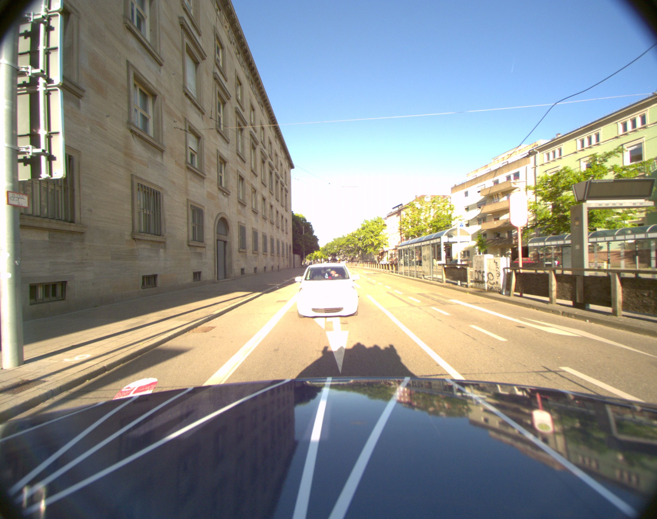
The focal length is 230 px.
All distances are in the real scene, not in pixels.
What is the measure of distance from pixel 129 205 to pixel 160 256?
7.80ft

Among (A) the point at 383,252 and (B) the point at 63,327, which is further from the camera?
(A) the point at 383,252

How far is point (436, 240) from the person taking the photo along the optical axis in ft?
43.8

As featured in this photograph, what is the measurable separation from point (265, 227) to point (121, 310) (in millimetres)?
19448

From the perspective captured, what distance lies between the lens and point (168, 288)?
34.6 ft

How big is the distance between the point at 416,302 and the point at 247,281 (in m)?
12.8

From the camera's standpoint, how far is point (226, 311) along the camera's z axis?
781cm

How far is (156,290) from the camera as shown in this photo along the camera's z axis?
982cm

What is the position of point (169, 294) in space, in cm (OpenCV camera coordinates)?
(-736, 150, 1057)

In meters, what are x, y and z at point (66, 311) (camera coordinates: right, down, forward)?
(-7.37, 1.37, 6.45)

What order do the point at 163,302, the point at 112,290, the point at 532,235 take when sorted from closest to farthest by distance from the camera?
the point at 112,290 < the point at 163,302 < the point at 532,235

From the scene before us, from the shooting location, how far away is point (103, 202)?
7608 mm

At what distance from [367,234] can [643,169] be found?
48.9 metres

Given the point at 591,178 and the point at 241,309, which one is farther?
the point at 591,178

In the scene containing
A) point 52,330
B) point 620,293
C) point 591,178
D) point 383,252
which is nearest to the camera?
point 620,293

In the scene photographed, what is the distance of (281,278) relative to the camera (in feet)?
70.6

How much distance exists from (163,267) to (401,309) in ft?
33.4

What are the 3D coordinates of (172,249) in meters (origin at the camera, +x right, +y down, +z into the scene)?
(-7.40, -0.59, 10.84)

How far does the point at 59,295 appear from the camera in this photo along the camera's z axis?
6462mm

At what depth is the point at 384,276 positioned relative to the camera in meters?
20.8

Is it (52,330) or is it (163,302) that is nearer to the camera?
(52,330)

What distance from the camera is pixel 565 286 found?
19.9 ft

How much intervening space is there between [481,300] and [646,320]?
405cm
